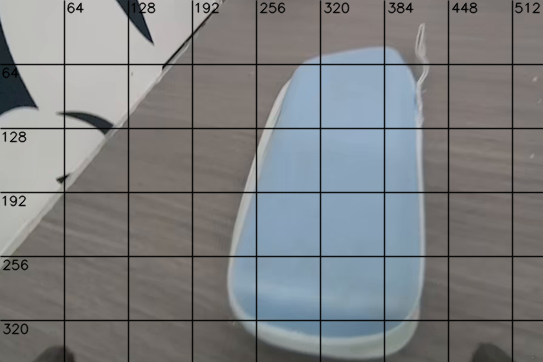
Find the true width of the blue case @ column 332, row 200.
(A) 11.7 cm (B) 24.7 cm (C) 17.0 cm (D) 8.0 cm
D

